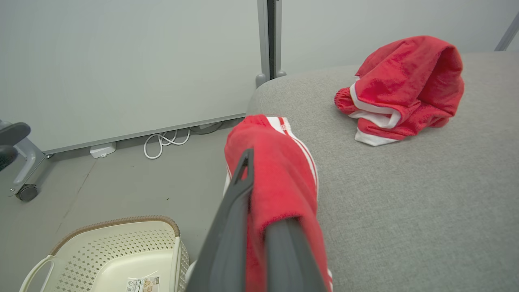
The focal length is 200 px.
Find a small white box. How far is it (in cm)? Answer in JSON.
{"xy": [99, 150], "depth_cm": 82.5}
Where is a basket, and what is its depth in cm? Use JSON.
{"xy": [123, 254], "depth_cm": 50.8}
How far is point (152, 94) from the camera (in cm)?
71.2
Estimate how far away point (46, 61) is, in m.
0.570
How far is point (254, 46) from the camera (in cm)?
67.2
